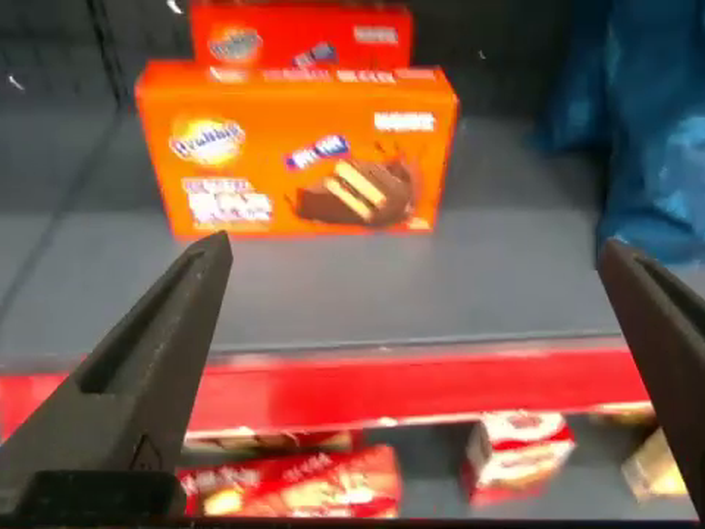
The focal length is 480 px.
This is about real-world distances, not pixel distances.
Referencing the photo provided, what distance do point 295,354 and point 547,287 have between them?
17.2cm

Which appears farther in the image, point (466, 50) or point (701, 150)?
point (466, 50)

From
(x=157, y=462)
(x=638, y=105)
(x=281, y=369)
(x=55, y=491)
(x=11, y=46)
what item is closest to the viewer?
(x=55, y=491)

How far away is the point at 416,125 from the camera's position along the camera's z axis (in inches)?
11.74

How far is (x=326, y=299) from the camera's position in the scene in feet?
0.962

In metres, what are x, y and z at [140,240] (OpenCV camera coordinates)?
(-0.137, -0.016, 0.322)

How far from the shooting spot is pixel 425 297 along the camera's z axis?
0.300m

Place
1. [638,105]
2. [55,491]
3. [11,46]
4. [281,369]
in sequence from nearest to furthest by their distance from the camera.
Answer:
[55,491] < [281,369] < [638,105] < [11,46]

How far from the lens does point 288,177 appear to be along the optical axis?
1.002ft

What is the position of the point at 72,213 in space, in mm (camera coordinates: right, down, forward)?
(-190, -35, 340)

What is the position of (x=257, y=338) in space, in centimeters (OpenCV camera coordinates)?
(-5.1, 4.0, 26.7)

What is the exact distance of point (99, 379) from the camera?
0.082 metres

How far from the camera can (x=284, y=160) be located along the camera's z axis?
0.977ft

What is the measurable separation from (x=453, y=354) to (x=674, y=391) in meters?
0.187

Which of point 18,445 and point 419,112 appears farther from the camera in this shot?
point 419,112

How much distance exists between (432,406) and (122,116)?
371 millimetres

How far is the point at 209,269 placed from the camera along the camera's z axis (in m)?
0.111

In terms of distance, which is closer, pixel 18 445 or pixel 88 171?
pixel 18 445

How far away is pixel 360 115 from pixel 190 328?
21.6cm

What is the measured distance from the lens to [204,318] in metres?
0.108

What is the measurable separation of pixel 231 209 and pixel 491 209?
0.657 feet

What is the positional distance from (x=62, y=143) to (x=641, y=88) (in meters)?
0.450

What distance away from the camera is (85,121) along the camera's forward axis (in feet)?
1.425
